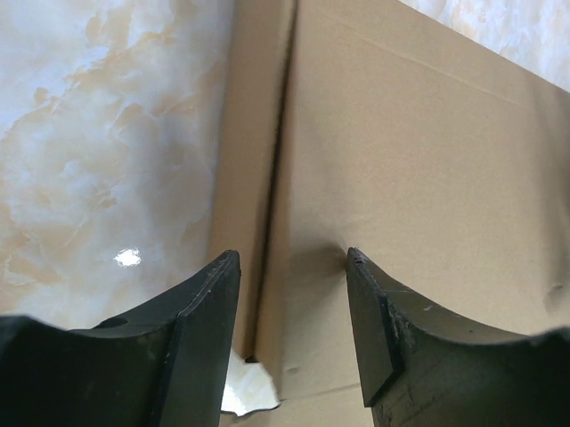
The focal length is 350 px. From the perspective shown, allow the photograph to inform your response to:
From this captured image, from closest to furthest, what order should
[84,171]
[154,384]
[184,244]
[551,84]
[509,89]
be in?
[154,384], [84,171], [184,244], [509,89], [551,84]

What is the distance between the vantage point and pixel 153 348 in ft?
0.20

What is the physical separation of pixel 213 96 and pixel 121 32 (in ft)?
0.17

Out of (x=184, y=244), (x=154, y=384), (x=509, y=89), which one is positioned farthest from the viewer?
(x=509, y=89)

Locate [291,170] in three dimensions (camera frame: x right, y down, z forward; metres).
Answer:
(0.001, -0.018, 0.141)

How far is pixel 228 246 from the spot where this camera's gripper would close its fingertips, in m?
0.04

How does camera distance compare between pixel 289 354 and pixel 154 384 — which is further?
pixel 289 354

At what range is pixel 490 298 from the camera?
0.664ft

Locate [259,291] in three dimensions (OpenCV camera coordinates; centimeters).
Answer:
(-1.3, 3.4, 15.1)

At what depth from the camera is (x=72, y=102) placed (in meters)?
0.16

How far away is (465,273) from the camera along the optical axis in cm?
19.2

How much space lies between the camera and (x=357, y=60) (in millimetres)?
161

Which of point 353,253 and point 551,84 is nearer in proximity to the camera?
point 353,253

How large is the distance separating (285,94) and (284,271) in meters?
0.07

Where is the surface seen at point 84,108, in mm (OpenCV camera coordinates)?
(-94, -49, 158)

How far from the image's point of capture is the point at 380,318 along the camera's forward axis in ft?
0.29

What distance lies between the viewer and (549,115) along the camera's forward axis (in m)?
0.25

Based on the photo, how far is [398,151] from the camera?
171 millimetres

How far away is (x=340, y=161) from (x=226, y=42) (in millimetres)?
98

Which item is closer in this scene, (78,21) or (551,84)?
(78,21)

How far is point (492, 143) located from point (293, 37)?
143mm

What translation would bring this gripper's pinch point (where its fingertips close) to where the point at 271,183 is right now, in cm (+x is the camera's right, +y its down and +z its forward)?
(-0.9, -3.2, 0.3)

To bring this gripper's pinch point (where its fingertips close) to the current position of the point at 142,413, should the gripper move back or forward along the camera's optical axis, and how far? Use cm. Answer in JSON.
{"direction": "back", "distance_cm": 8.6}

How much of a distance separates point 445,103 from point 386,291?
13.9 cm

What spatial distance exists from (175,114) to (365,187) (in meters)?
0.10

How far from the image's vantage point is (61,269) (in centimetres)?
16.7

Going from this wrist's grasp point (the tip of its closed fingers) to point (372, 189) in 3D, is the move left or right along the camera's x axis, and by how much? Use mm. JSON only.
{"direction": "right", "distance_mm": 38}
